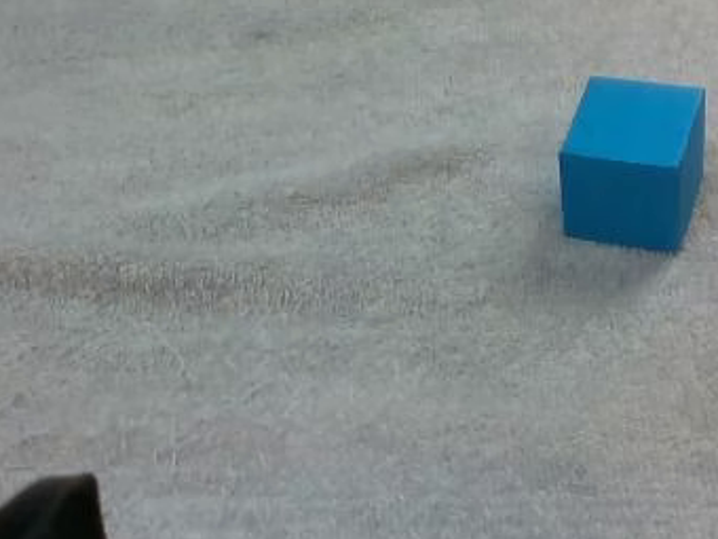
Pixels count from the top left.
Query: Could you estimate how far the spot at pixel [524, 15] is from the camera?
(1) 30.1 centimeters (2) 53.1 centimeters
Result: 2
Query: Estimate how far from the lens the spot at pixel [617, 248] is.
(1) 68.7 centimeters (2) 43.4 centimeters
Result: 2
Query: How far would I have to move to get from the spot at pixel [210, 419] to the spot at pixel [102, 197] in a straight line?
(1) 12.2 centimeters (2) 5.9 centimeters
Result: 1
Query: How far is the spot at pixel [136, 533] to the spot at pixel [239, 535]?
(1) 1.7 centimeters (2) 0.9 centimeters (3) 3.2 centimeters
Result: 3
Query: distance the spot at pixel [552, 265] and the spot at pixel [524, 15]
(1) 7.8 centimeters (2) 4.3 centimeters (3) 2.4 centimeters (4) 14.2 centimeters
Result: 4
